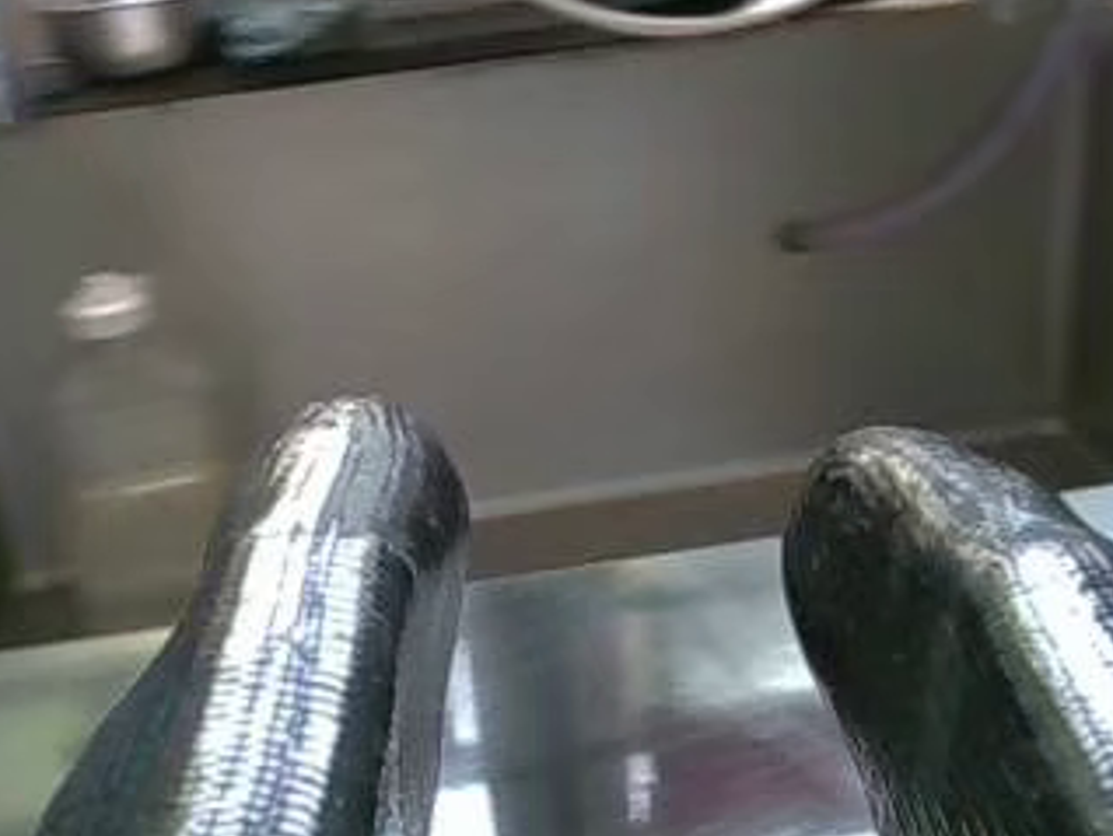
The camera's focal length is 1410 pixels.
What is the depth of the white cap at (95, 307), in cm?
56.1
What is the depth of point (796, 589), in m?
0.106
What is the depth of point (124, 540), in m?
0.590
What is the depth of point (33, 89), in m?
0.586
